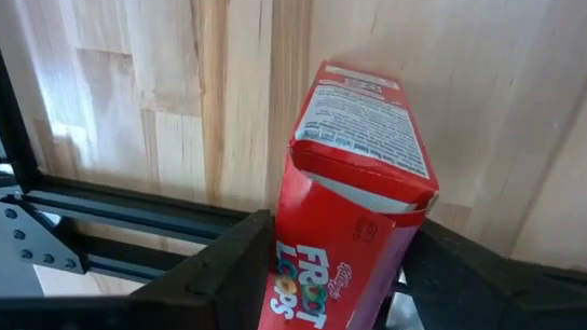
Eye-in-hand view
Which one is closer to the lens, pixel (x=565, y=198) or the black frame rail @ (x=85, y=209), in this image? Of the black frame rail @ (x=85, y=209) and pixel (x=565, y=198), the one nearer the lens is pixel (x=565, y=198).
How far off is pixel (x=303, y=57) from whoever took this picture? Pixel (x=303, y=57) lies at roughly 19.5cm from the camera.
What is the distance between pixel (x=303, y=57) and pixel (x=77, y=117), measured point to point? Taking depth into account, pixel (x=303, y=57) and pixel (x=77, y=117) are 16.6cm apart.
camera to pixel (x=161, y=227) distance pls Pixel (x=161, y=227) has a depth from the camera of 24.7cm.
Depth reading at pixel (x=567, y=62)? Relative to the camera, pixel (x=567, y=62) sits at a depth of 16.7cm.
